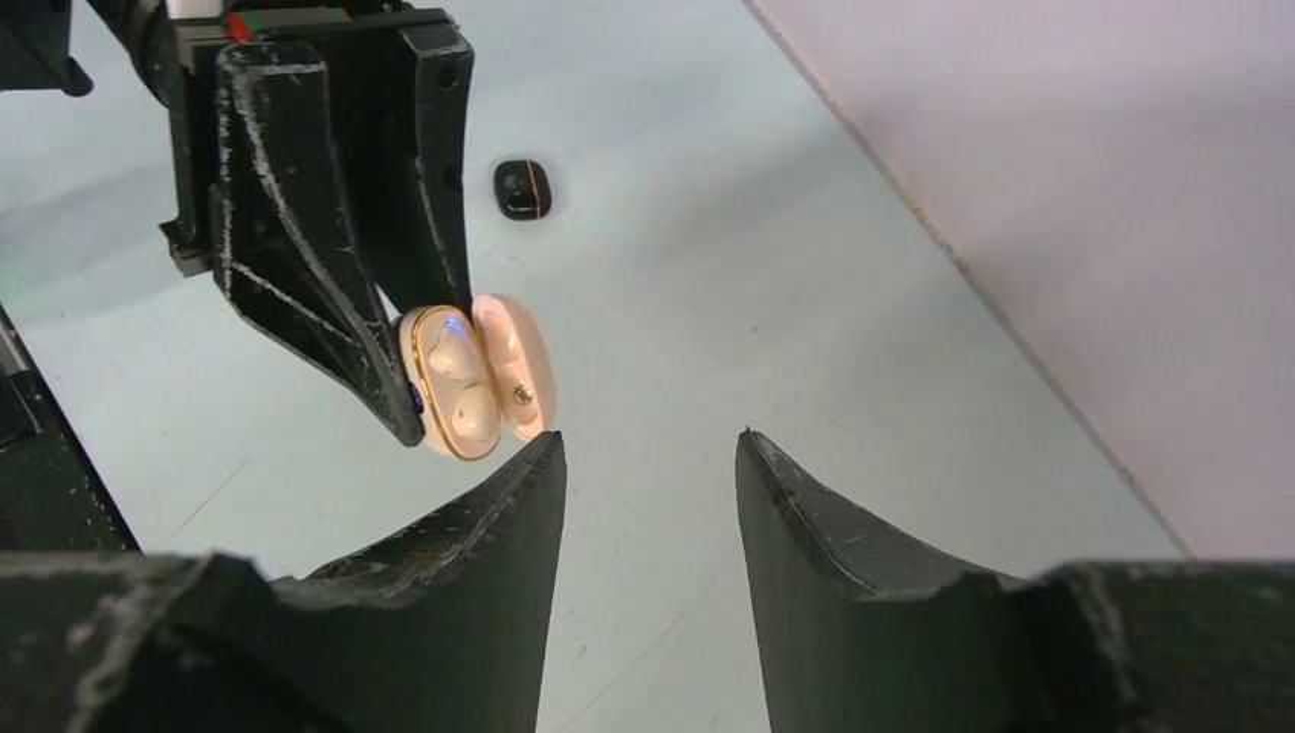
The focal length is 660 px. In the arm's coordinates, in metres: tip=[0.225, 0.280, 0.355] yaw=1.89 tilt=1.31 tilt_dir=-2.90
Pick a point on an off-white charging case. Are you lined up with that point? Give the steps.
Off-white charging case: at (478, 367)
Spot straight below the gripper: (513, 586)
Gap right in the picture ≈ -0.040 m
Gap up in the picture ≈ 0.041 m
Picture right, in the arm's axes = (cos(yaw), sin(yaw)) = (cos(1.89), sin(1.89)) = (-0.314, 0.949)
Picture up, in the arm's axes = (-sin(yaw), cos(yaw)) = (-0.949, -0.314)
Move = gap right * picture right + gap up * picture up = -0.040 * (-0.314, 0.949) + 0.041 * (-0.949, -0.314) = (-0.026, -0.051) m
New position = tip + move = (0.225, 0.280) + (-0.026, -0.051) = (0.199, 0.229) m
Distance to move = sqrt((-0.026)^2 + (-0.051)^2) = 0.057 m
Lined up (within 0.02 m)? 0.057 >= 0.02, so no
